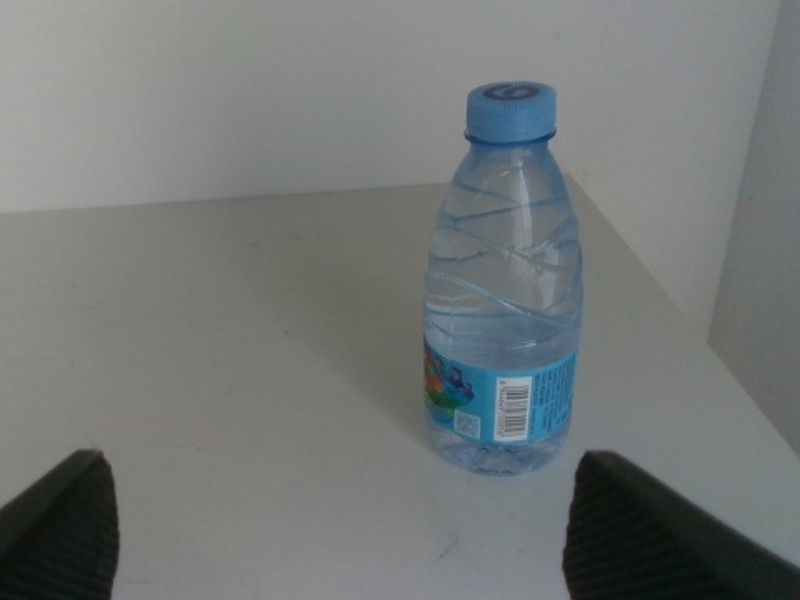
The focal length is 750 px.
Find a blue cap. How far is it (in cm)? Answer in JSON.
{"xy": [510, 105], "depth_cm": 26.7}
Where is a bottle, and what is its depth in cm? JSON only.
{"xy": [502, 289], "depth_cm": 29.9}
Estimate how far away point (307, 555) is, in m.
0.315
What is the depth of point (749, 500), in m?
0.326
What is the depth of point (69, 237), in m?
0.597
